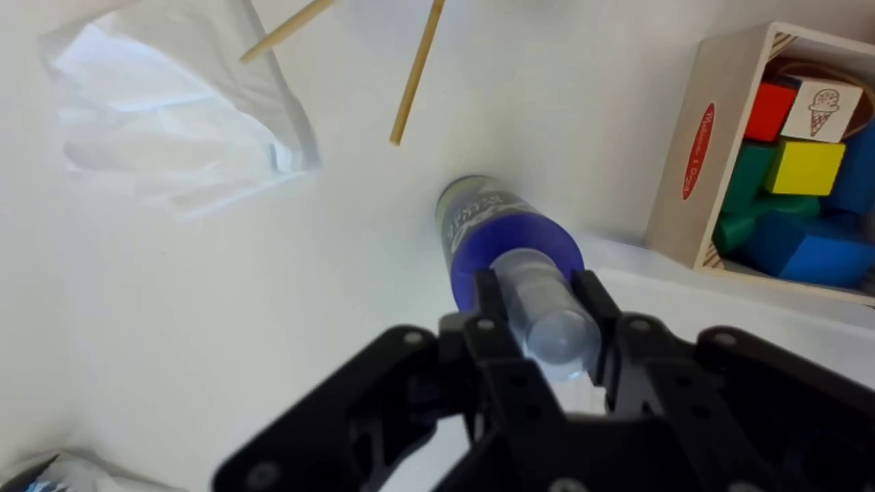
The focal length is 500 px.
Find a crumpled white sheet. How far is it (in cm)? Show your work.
Pixel: (171, 129)
Opposite edges: (63, 142), (279, 68)
Size in pixels = √((279 - 63)² + (142 - 68)²) = 228 px
Real size ≈ 13.6 cm
Depth = focal length × real size / size in pixels = 500 × 13.6 / 228 = 29.8 cm
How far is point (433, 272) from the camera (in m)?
0.348
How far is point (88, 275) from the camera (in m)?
0.330
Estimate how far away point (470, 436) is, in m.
0.115
